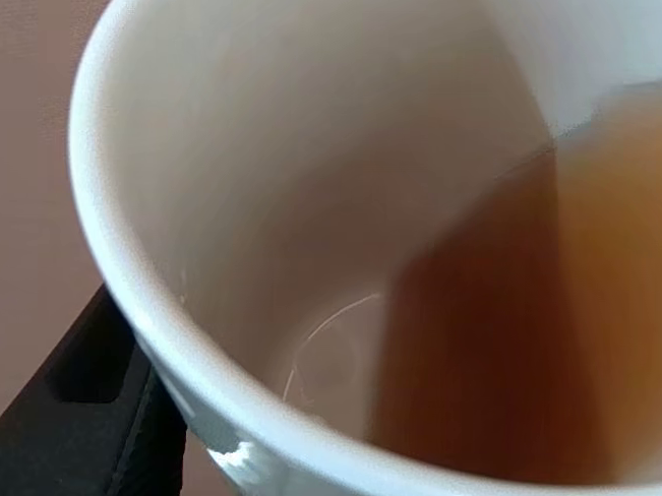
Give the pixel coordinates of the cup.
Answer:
(323, 121)

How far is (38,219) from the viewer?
0.961ft

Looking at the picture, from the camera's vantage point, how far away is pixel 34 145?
0.904 feet

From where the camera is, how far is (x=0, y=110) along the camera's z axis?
0.879 ft

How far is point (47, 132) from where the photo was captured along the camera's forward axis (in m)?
0.27

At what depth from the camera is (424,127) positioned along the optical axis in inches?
4.79

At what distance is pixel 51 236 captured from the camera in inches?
11.73
